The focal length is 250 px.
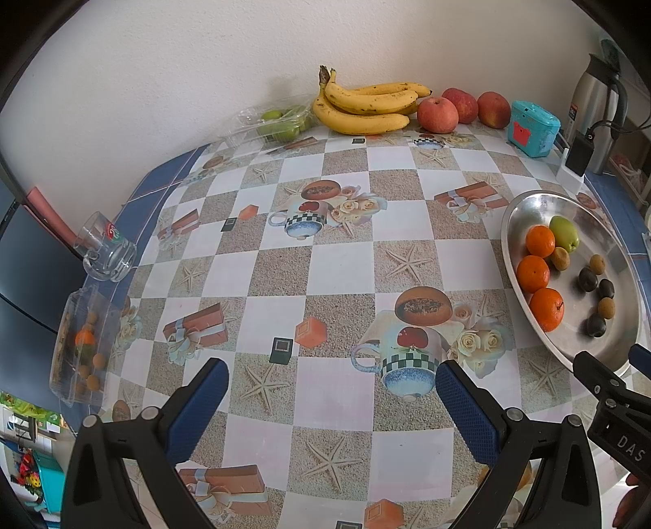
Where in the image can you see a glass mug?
(106, 248)

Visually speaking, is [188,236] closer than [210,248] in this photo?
No

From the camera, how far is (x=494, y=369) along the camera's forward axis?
17.1 centimetres

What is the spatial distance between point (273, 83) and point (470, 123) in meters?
0.411

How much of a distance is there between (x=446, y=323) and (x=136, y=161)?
881 mm

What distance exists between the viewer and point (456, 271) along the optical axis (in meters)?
0.222

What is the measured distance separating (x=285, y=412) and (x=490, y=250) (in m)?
0.255

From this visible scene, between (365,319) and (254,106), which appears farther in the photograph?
(254,106)

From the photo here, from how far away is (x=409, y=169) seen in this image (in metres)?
0.299

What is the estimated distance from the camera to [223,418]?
0.642 ft

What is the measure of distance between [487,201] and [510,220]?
0.065 m

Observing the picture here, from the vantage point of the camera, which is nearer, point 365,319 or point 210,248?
point 365,319

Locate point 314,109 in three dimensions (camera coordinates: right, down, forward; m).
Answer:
(-0.027, -0.313, 0.361)

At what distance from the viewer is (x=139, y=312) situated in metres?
0.282

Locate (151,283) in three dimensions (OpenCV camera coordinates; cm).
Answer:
(-26.6, -0.4, 30.3)

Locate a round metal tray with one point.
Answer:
(517,203)

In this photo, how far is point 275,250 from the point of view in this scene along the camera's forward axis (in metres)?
0.279

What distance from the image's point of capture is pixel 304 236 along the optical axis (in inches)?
11.00

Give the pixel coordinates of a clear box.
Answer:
[81,346]

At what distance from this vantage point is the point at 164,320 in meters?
0.265
